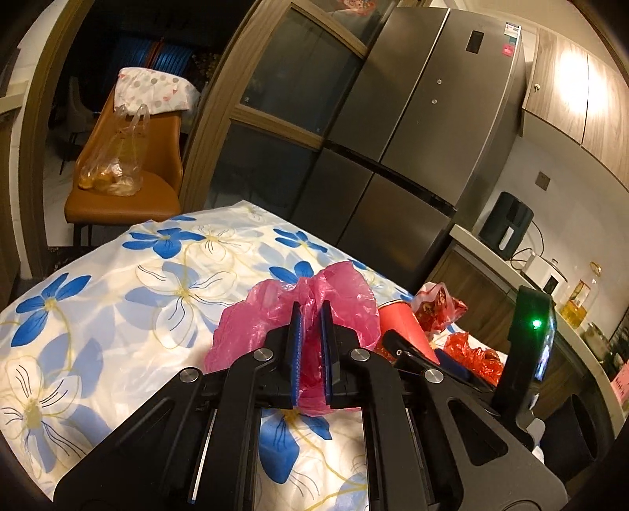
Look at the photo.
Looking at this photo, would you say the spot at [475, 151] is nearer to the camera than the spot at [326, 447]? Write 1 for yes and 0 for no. 0
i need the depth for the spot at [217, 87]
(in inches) 27.5
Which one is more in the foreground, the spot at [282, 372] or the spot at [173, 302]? spot at [282, 372]
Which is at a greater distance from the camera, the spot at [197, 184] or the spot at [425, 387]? spot at [197, 184]
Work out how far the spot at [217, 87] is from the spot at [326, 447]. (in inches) 39.9
